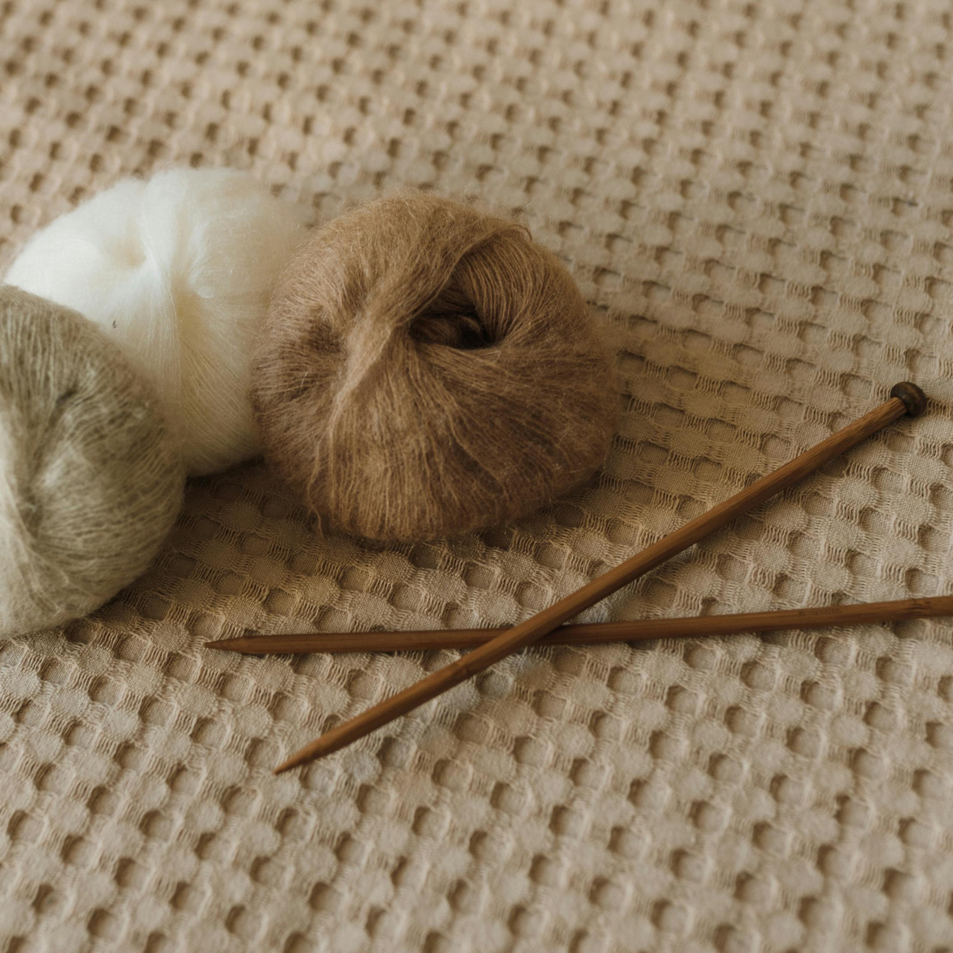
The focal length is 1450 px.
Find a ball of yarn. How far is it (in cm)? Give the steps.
Pixel: (430, 372)
Edge pixels: (264, 336), (614, 414)
Span in pixels = √((614 - 264)² + (414 - 336)²) = 359 px
Physical span ≈ 9.5 cm
Depth = focal length · physical span / span in pixels = 1450 · 9.5 / 359 = 38.4 cm
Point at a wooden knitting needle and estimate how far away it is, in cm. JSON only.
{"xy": [634, 632], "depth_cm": 39.2}
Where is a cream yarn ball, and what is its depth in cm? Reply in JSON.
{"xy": [11, 458], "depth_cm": 35.8}
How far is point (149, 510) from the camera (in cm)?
37.6
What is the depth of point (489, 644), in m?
0.385
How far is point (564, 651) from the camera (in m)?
0.397
